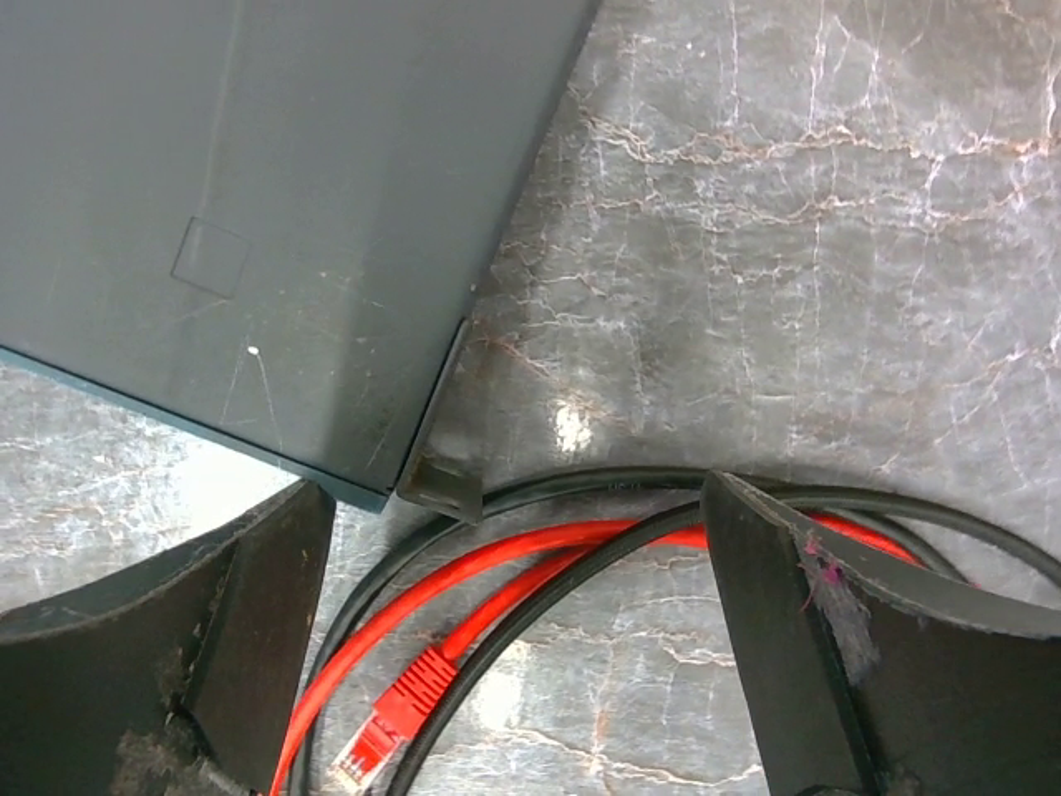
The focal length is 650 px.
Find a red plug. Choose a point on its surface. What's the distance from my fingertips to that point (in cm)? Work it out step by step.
Where the fingertips would meet: at (518, 490), depth ≈ 14.9 cm
Red plug: at (400, 712), depth ≈ 17.2 cm
Ahead = object depth − fingertip depth = 17.2 − 14.9 = 2.3 cm
Right of the fingertips ≈ -3.2 cm
Down from the fingertips ≈ 6.3 cm
Total distance = √(ahead² + right² + down²) = √(2.3² + (-3.2)² + 6.3²) = 7.4 cm
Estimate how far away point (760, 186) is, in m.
0.181
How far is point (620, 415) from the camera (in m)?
0.185
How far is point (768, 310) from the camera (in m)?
0.185
